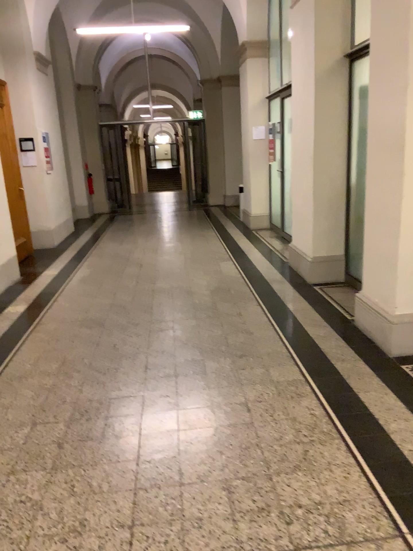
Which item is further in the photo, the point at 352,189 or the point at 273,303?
the point at 352,189

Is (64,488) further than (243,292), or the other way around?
(243,292)

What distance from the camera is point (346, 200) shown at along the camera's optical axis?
15.2 ft

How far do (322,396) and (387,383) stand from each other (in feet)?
1.39

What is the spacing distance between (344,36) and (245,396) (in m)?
3.48

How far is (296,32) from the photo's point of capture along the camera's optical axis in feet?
15.4

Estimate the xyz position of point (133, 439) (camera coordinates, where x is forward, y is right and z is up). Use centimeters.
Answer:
(236, -37, -87)

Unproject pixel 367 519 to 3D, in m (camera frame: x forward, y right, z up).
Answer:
(1.77, 0.63, -0.97)

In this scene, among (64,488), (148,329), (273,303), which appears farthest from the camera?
(273,303)

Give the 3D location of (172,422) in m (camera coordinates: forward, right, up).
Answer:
(2.49, -0.18, -0.83)

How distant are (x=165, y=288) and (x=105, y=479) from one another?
285 centimetres

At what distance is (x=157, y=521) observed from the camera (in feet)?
5.99

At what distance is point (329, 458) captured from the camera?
212 centimetres

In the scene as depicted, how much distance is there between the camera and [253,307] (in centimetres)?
414

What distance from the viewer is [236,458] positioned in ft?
7.11

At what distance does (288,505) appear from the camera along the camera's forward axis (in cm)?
186

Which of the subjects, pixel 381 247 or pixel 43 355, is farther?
pixel 43 355

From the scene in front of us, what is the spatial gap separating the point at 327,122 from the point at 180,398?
3.08m

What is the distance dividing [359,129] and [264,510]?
3.60 meters

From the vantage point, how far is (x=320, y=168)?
179 inches

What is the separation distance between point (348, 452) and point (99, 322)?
2.46 meters

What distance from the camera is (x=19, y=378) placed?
10.1 ft

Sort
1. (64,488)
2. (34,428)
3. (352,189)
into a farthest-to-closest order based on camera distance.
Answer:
(352,189), (34,428), (64,488)
